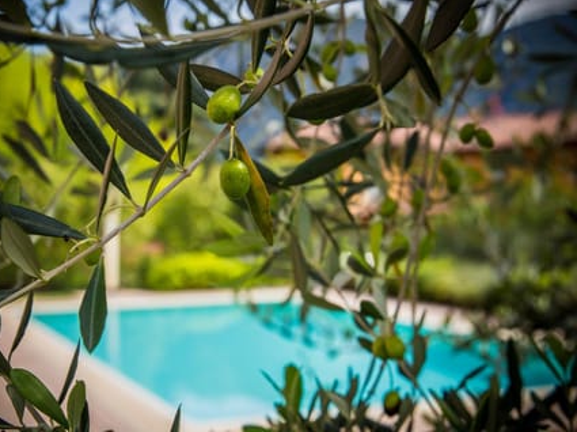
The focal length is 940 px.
Seen from the camera, the olive fruit located at x=235, y=178 lies at a depth of 446 millimetres.
The physical width of the narrow green leaf located at x=87, y=136 comes out to 14 millimetres.
In reality, the green olive located at x=224, y=105 is 14 millimetres wide.
The true width of the olive fruit located at x=235, y=178 is 14 millimetres.
